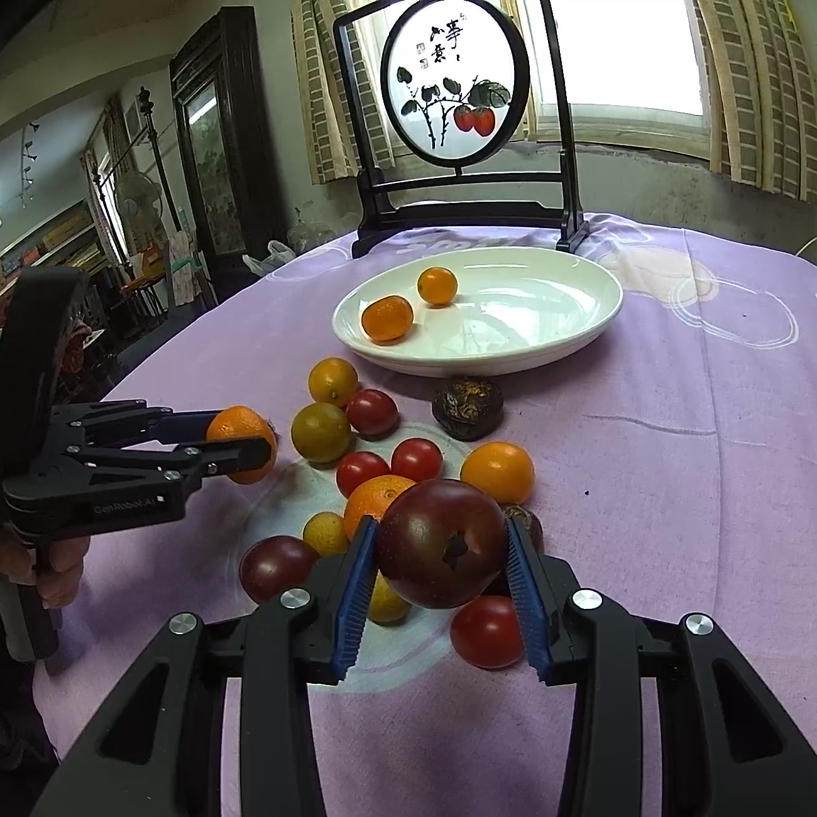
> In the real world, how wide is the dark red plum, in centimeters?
A grasp on the dark red plum requires a jaw opening of about 3.7 centimeters.
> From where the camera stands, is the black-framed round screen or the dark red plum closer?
Between the black-framed round screen and the dark red plum, the lens is nearest to the dark red plum.
